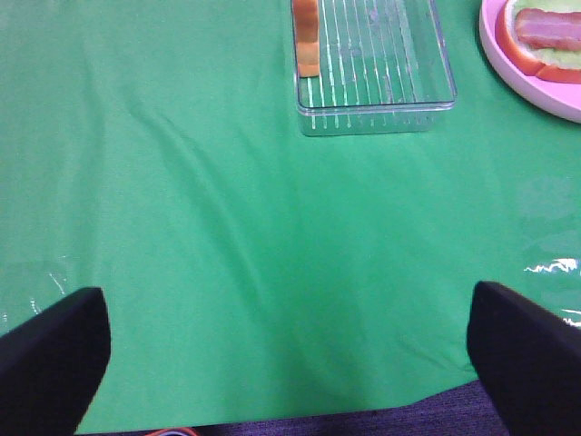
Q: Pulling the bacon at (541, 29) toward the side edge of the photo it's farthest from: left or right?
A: left
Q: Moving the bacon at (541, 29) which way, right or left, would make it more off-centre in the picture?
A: right
